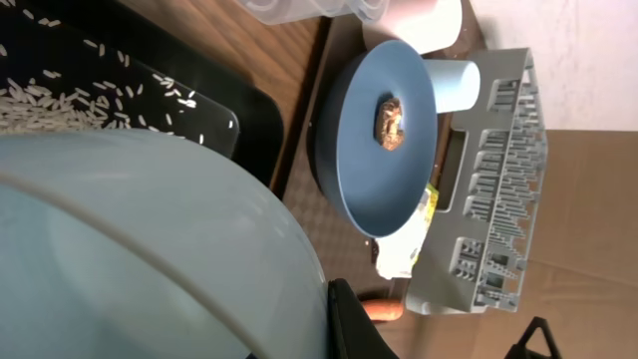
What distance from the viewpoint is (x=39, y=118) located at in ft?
0.527

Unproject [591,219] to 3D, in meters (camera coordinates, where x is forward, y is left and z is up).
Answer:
(0.891, -0.752, -0.110)

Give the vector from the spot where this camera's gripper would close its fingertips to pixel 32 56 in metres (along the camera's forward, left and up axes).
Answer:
(0.061, 0.140, 0.094)

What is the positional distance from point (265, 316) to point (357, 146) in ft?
1.038

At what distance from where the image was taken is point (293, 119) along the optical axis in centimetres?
29.6

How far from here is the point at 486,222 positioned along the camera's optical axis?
0.505 metres

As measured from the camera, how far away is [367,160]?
1.252 feet

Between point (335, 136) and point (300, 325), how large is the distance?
0.211 m

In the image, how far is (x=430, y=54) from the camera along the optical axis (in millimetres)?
469

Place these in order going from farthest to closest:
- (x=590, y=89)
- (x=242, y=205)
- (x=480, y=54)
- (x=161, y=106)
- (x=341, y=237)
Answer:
(x=590, y=89) → (x=480, y=54) → (x=341, y=237) → (x=161, y=106) → (x=242, y=205)

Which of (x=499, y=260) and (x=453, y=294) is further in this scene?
(x=499, y=260)

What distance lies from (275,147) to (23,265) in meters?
0.158

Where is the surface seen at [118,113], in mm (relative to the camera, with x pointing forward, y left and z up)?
(186, 118, 39)

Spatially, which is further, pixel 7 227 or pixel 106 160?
pixel 7 227

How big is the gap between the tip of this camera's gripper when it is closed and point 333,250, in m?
0.273

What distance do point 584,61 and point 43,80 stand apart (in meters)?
0.879

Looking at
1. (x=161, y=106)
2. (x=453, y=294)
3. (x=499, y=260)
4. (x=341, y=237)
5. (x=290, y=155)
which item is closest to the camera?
(x=161, y=106)

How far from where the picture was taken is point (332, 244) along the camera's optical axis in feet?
1.184

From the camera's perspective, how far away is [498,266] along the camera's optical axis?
2.862ft

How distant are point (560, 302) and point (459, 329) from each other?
0.326 metres

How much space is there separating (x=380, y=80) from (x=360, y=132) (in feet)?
0.202

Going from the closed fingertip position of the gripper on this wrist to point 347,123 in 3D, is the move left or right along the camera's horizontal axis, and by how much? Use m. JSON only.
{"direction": "right", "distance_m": 0.029}

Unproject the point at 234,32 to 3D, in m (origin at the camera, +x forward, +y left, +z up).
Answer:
(0.239, 0.064, 0.110)

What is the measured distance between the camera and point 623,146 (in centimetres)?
89.2

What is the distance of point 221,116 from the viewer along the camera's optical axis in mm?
237

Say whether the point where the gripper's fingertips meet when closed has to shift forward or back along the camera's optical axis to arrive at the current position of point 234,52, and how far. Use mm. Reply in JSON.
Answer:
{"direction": "forward", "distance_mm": 146}

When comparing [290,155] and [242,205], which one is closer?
[242,205]
